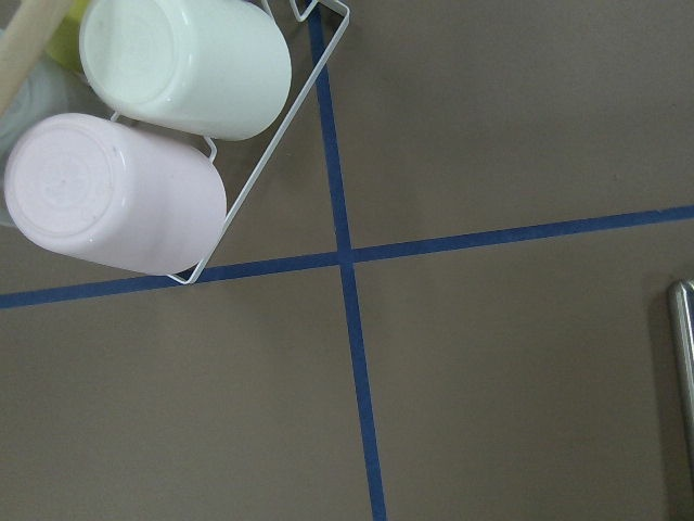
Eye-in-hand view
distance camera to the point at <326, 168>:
14.4 inches
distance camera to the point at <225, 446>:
14.0 inches
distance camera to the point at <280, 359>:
14.2 inches
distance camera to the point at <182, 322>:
14.1 inches
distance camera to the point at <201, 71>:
8.4 inches
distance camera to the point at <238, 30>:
9.1 inches
